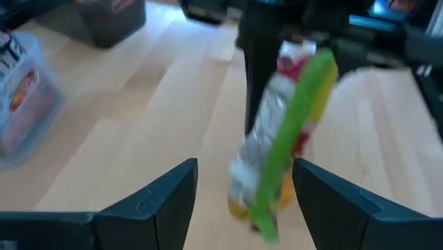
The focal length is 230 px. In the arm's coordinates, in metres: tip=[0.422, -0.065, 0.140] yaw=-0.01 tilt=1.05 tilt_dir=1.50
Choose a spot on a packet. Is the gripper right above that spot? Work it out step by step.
Packet: at (281, 145)
Going straight down, the gripper lands at: (217, 241)
Offset right in the image ≈ 0.027 m
Offset up in the image ≈ 0.024 m
Image right, in the arm's axes = (cos(yaw), sin(yaw)) = (cos(-0.01), sin(-0.01)) = (1.000, -0.010)
Image up, in the arm's axes = (-sin(yaw), cos(yaw)) = (0.010, 1.000)
Move = offset right * image right + offset up * image up = 0.027 * (1.000, -0.010) + 0.024 * (0.010, 1.000) = (0.027, 0.024) m
Target = tip + move = (0.422, -0.065) + (0.027, 0.024) = (0.449, -0.041) m
Distance to move = sqrt(0.027^2 + 0.024^2) = 0.036 m
Lined up (within 0.02 m)? 0.036 >= 0.02, so no
